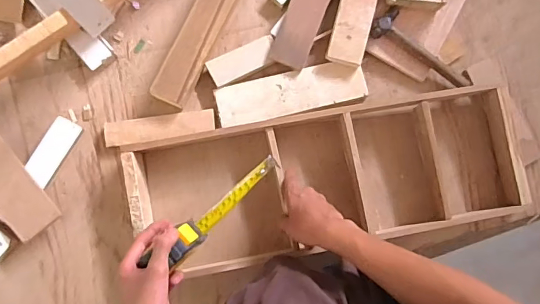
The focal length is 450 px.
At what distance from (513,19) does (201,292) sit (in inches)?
27.27

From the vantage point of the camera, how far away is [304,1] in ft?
2.423

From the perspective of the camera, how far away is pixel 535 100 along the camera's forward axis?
2.465 feet

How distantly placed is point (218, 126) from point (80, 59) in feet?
0.804

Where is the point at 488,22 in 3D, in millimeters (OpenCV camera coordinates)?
(378, -224, 760)

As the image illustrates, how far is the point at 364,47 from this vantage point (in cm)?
72.0

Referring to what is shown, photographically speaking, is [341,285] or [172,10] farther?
[172,10]

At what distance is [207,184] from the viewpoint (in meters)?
0.744

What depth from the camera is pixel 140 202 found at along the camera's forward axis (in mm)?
678

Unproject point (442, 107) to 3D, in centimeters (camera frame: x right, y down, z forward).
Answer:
(29.5, -7.7, 74.9)

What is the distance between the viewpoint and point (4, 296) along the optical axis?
0.702 metres

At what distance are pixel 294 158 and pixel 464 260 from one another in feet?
3.471

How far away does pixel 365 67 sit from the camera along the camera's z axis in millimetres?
748

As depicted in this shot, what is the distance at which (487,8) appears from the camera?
764 mm

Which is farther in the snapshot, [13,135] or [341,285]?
[13,135]

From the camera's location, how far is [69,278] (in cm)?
70.8

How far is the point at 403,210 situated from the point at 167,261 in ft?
1.289

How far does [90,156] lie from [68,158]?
0.106 ft

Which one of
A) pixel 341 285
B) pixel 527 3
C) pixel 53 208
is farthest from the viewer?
pixel 527 3

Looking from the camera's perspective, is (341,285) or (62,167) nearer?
(341,285)

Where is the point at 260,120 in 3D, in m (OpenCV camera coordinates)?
(-0.014, -0.049, 0.708)

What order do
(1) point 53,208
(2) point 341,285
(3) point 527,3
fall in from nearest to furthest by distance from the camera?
(2) point 341,285 → (1) point 53,208 → (3) point 527,3

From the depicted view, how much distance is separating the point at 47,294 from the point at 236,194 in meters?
0.348
